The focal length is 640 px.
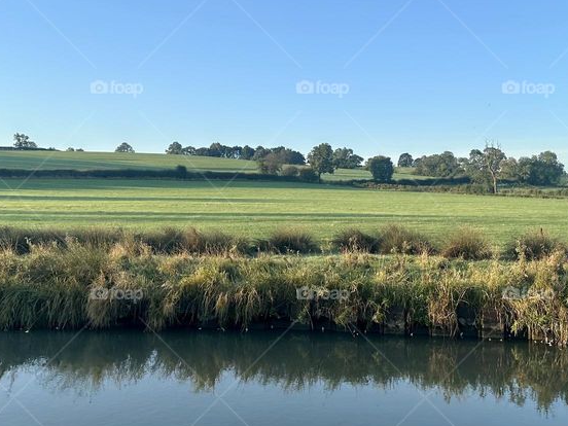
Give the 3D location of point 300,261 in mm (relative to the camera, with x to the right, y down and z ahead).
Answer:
(462, 1290, 17324)

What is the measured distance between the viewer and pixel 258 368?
12.8 m

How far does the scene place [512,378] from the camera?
12.2 meters

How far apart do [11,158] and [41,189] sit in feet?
79.9

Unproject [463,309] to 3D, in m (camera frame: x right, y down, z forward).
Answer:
(4.03, 2.14, 14.52)

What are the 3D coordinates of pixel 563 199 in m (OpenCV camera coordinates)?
(28.79, -1.42, 65.42)

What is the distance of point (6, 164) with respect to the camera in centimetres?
7066

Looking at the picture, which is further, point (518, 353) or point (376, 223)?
point (376, 223)

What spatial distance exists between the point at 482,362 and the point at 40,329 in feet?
31.6

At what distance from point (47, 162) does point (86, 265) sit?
64.8 m

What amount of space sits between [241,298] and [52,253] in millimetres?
5128

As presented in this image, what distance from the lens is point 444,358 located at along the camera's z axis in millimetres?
13327

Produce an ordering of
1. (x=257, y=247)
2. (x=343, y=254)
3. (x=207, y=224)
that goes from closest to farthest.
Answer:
(x=343, y=254)
(x=257, y=247)
(x=207, y=224)

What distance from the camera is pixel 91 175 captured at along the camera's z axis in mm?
66791

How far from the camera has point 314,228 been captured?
1167 inches

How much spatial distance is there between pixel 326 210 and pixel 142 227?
19096 mm

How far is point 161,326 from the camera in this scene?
1493 cm

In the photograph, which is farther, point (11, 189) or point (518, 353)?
point (11, 189)

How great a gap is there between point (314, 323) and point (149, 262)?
15.3 ft

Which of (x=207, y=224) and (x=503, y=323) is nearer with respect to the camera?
(x=503, y=323)

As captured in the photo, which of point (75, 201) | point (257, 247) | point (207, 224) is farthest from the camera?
point (75, 201)

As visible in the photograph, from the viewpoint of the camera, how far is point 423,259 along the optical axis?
1813 centimetres

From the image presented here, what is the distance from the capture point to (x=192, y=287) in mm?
15075
